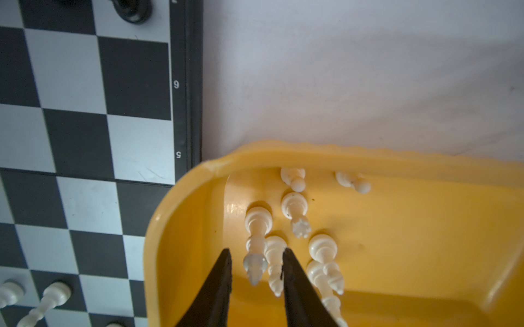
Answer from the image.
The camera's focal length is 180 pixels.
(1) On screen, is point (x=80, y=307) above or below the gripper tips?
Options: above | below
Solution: below
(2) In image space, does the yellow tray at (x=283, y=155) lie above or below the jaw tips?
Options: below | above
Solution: above
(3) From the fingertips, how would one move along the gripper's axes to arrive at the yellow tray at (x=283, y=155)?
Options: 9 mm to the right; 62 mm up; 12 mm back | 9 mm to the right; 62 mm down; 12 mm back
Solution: 9 mm to the right; 62 mm up; 12 mm back
